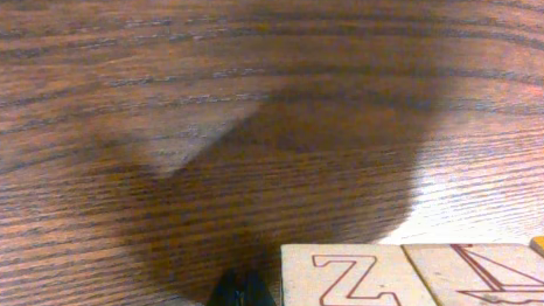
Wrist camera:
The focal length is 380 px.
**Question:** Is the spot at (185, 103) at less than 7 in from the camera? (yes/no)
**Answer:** yes

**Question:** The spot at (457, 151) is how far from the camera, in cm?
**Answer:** 12.4 cm

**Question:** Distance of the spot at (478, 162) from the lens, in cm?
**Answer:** 13.1 cm

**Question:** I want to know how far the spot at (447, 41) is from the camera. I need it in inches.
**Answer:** 4.4 in

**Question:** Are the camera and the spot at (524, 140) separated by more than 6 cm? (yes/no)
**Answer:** yes

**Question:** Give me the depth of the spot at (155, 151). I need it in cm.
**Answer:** 8.0 cm

